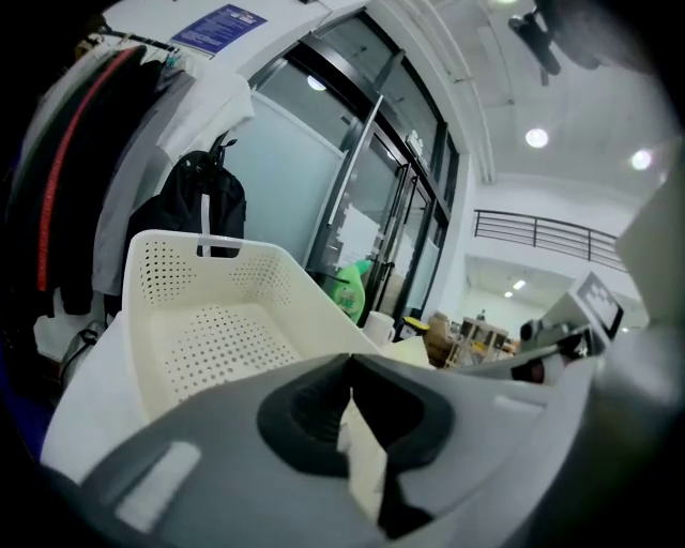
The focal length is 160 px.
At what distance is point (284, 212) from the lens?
104.1 centimetres

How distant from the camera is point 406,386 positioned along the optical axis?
6.2 centimetres

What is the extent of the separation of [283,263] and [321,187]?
1.084 meters

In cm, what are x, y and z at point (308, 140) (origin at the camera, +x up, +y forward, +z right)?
(100.2, 100.2, -29.5)

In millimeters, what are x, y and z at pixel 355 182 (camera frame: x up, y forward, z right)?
(803, 1318, 71)

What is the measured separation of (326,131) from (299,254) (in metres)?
1.090

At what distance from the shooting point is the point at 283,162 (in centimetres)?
93.4

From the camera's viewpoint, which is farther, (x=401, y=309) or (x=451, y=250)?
(x=451, y=250)

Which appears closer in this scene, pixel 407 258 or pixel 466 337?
pixel 466 337

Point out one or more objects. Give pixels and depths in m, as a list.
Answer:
- basket [284,310]: 0.312 m

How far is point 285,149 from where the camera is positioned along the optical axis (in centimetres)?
91.4

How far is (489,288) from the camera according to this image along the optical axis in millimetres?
3580

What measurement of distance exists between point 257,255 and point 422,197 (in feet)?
8.361

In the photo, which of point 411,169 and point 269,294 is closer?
point 269,294

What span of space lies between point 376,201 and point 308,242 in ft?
2.795

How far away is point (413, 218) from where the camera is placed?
6.963ft

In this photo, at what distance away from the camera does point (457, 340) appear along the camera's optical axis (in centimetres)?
169.1

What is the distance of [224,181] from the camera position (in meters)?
0.397
